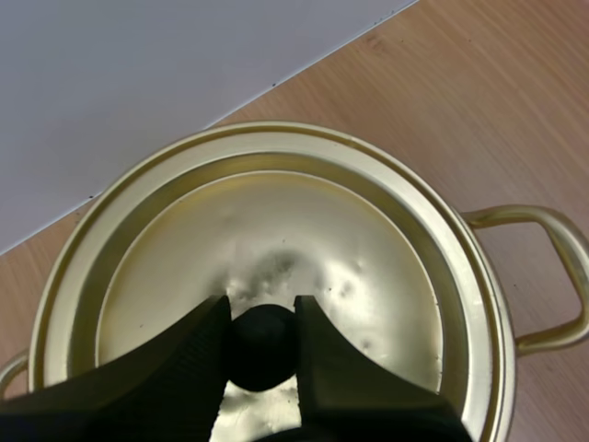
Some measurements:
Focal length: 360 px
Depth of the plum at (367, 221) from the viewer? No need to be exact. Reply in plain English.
The camera can't see the plum from here.

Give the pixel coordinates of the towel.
I'd need a view that shows the towel, and this one doesn't.

